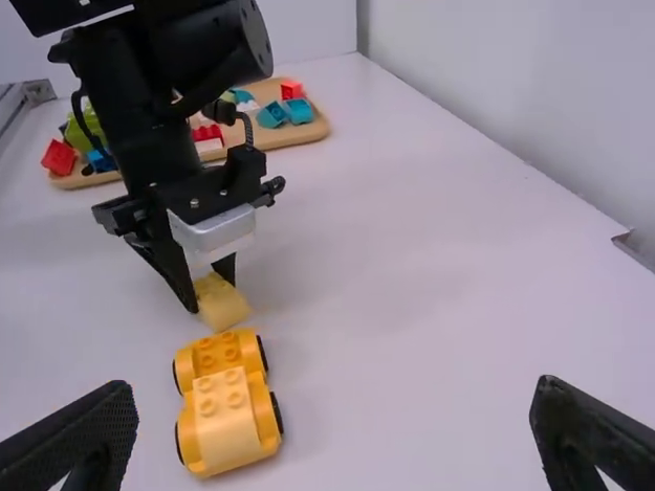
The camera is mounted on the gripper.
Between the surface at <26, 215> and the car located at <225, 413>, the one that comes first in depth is the car located at <225, 413>.
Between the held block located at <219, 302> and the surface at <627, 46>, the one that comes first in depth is the held block located at <219, 302>.
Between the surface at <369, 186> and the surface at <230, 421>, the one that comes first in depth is the surface at <230, 421>.
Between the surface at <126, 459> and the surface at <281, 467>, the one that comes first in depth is the surface at <126, 459>.
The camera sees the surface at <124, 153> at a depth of 27.4 cm.
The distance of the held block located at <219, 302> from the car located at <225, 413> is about 11.3 cm.
